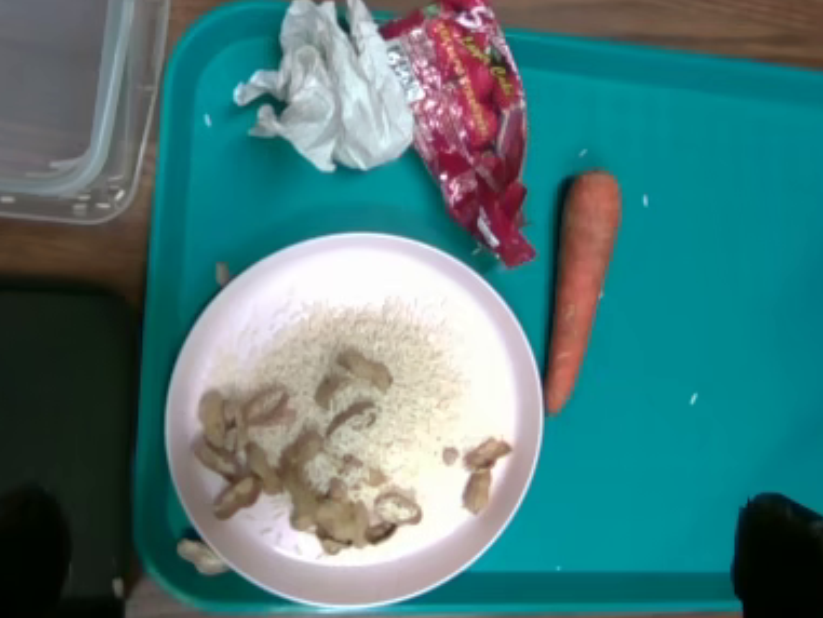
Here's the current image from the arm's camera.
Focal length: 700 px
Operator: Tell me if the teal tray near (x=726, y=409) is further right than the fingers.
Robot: Yes.
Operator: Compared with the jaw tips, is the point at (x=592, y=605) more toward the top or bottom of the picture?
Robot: Bottom.
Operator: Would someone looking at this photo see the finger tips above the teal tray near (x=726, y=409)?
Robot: No.
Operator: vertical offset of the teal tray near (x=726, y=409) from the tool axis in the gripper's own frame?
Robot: Down 17.4 cm.
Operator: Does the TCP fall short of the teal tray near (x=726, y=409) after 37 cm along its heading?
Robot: No.
